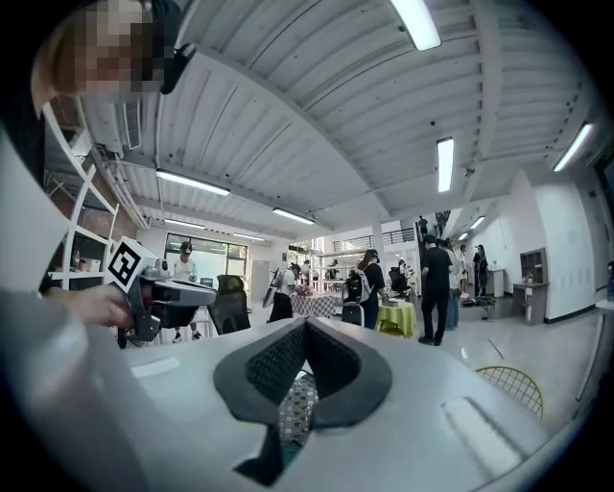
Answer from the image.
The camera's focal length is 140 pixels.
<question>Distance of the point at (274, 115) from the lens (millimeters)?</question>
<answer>1262 millimeters.</answer>
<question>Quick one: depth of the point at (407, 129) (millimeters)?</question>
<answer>1266 millimeters.</answer>
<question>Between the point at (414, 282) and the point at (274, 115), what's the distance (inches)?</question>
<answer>236.2 inches.</answer>
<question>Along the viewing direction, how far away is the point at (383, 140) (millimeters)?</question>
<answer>1518 millimeters.</answer>
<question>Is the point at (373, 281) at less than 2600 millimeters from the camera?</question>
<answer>Yes.</answer>
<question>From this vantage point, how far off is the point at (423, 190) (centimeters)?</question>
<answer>250.4 centimeters.</answer>
